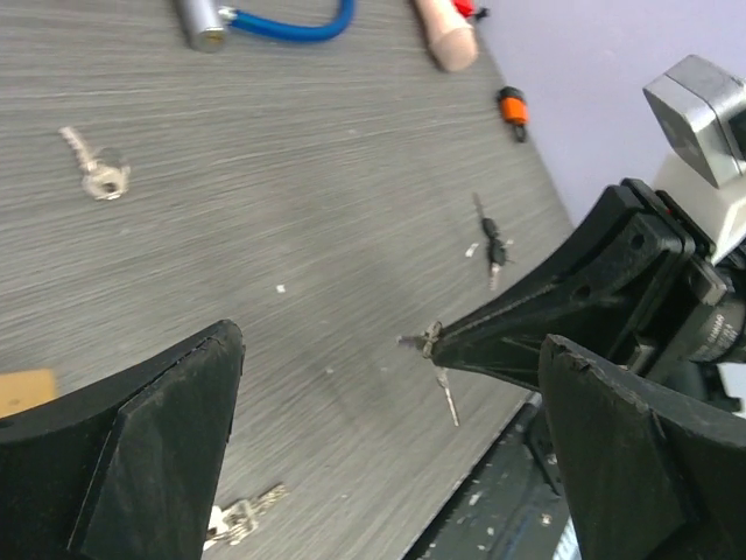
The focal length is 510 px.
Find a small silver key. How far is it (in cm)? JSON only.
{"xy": [104, 166], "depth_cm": 26.8}
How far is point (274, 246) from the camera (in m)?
0.335
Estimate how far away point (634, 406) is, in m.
0.092
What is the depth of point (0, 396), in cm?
19.5
